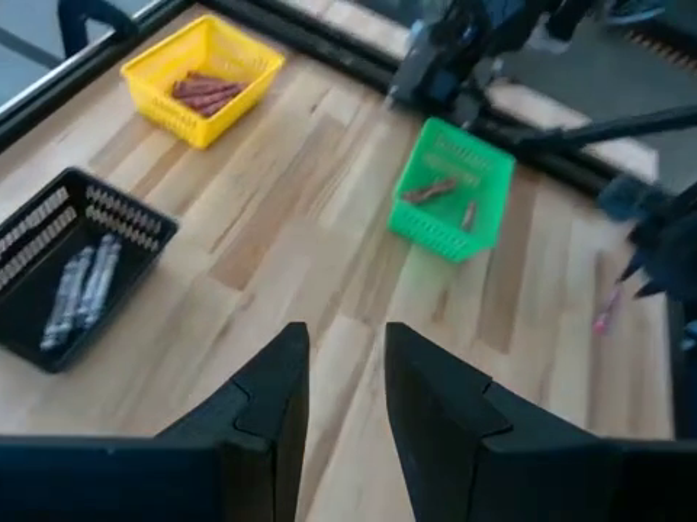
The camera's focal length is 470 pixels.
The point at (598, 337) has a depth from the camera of 54.4 cm.
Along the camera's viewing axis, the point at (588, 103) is 261.1 cm out.
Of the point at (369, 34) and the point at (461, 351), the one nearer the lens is the point at (461, 351).
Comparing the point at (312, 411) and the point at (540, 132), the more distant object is the point at (540, 132).
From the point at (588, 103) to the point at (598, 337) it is 247.2 cm.
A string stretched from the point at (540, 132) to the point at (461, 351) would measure 34.4 cm.
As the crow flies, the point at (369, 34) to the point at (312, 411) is 58.3 cm.
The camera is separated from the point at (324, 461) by 37.7 cm.
